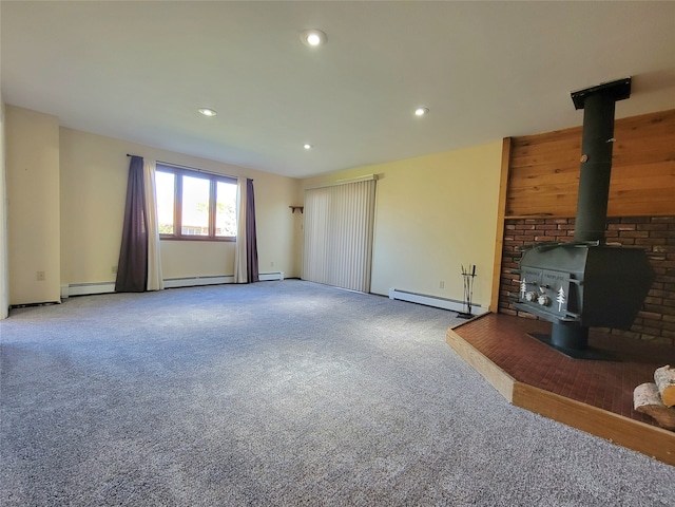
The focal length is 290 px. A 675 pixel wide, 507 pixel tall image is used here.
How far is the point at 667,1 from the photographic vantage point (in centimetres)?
159

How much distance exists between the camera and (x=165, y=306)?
12.7 feet

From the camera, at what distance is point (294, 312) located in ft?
12.8

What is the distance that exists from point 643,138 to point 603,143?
4.20ft

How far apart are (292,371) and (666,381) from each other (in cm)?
225

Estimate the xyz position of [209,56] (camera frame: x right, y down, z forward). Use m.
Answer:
(-1.01, -1.55, 2.27)

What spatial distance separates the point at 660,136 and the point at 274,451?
438cm

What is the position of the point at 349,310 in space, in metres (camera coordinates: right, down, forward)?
(0.18, 0.82, 4.17)

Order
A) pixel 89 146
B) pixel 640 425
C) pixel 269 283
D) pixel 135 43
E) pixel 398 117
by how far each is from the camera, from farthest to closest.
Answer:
pixel 269 283
pixel 89 146
pixel 398 117
pixel 135 43
pixel 640 425

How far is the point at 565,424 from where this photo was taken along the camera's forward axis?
1644 millimetres

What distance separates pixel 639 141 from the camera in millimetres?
2988

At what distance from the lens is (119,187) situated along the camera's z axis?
4.55 meters

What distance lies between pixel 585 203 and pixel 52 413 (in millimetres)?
3859

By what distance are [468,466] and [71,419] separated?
1982 mm

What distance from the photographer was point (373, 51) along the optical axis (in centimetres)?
212

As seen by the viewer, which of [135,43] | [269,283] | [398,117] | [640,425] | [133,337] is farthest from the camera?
[269,283]

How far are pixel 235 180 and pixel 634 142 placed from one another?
5.93 metres

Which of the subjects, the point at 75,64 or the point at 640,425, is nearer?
the point at 640,425

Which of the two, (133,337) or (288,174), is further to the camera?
(288,174)

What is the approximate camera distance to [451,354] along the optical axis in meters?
2.62

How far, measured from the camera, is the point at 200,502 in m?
1.05

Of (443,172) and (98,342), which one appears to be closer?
(98,342)

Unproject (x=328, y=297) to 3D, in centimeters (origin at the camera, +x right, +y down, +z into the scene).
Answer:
(-16, 77, 502)
